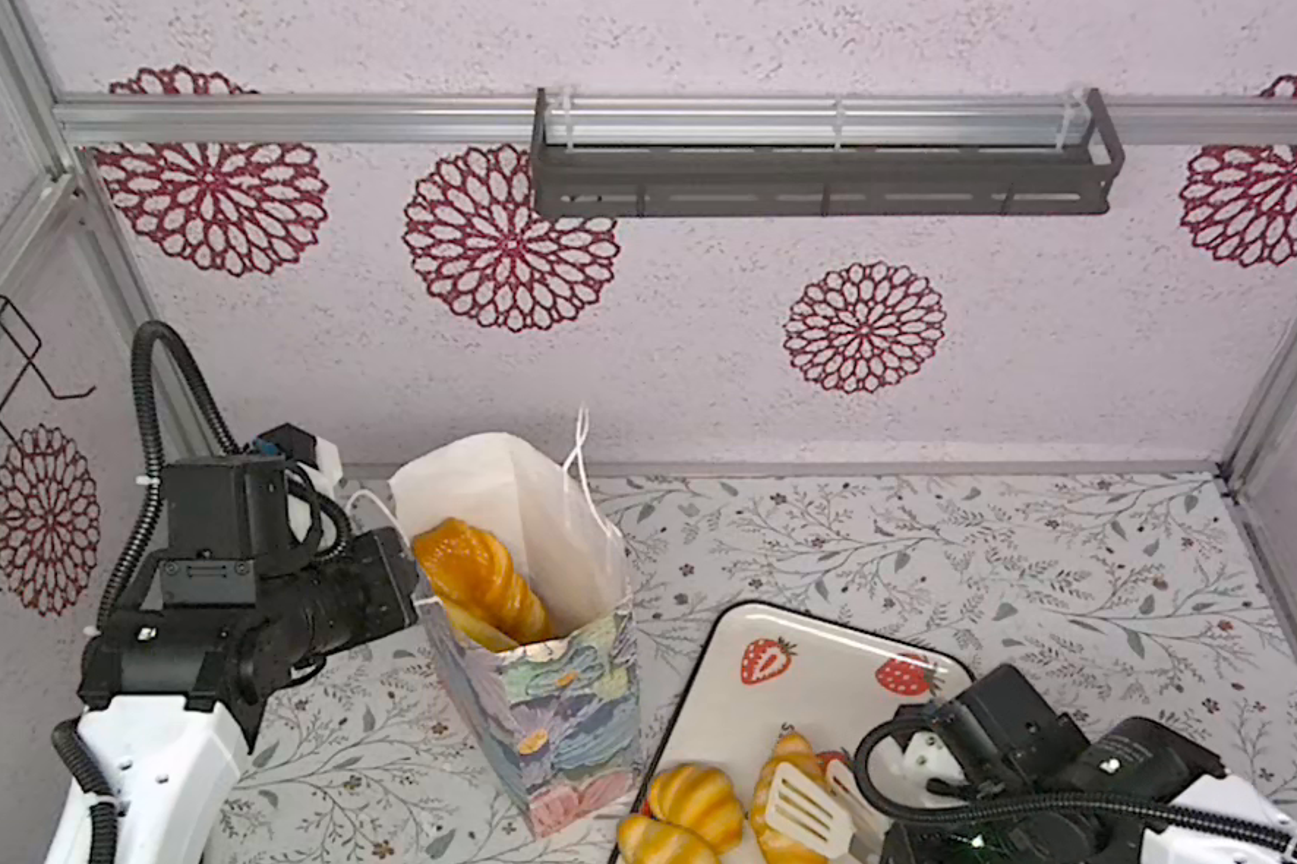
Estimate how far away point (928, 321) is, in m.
1.143
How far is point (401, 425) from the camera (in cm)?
123.0
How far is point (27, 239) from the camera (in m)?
0.900
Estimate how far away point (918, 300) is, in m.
1.124
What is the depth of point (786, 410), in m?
1.236
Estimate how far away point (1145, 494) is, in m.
1.225
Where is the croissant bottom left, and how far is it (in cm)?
(678, 861), 89.1 cm
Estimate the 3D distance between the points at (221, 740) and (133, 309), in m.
0.739
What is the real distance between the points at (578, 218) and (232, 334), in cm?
39.2
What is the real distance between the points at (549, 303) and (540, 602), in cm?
32.4
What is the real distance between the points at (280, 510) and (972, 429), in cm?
87.6
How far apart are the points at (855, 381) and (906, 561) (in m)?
0.210
